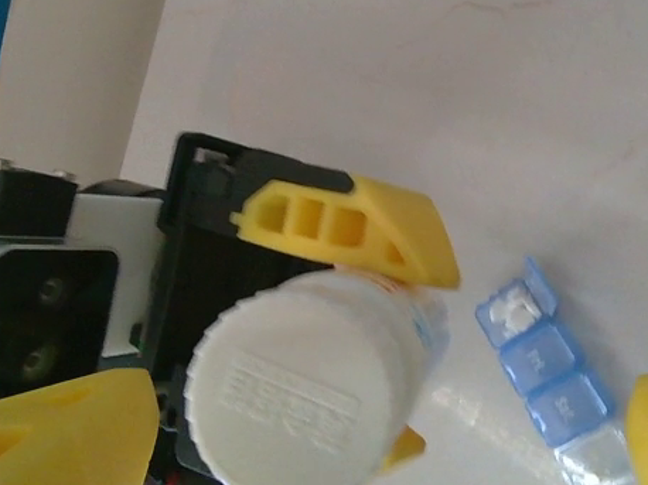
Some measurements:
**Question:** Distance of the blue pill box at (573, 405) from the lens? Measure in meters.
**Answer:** 0.289 m

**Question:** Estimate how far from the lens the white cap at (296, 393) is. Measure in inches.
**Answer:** 4.1 in

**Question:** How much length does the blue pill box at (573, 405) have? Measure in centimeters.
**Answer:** 4.2 cm

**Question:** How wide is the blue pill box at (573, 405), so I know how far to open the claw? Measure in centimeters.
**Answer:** 2.8 cm

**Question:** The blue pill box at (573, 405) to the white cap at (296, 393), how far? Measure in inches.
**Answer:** 9.1 in

